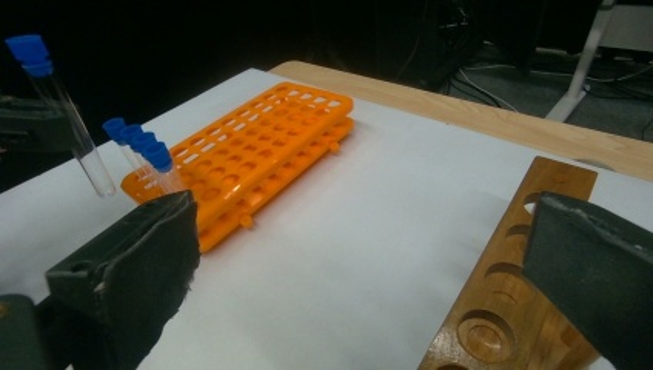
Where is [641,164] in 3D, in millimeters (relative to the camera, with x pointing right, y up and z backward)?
(325, 21, -343)

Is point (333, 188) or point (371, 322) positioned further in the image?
point (333, 188)

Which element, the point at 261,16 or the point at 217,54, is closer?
the point at 217,54

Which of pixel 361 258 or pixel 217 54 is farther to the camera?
pixel 217 54

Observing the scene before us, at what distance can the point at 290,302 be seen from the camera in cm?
26.2

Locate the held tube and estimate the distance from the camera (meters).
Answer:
[68,113], 0.212 meters

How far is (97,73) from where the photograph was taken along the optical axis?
875mm

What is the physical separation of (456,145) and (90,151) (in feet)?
1.131

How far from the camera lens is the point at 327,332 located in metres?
0.240

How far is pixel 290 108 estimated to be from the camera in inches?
15.63

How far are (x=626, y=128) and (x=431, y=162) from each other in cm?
141.1

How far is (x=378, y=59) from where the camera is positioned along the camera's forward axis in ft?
5.188

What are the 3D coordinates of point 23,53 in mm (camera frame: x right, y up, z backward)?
(-170, 74, -187)

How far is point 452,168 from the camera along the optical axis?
13.77 inches

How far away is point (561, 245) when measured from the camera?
7.3 centimetres

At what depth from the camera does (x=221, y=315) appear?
0.262 meters

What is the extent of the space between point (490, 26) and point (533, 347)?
82.27 inches

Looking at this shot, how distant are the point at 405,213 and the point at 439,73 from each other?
1555 millimetres
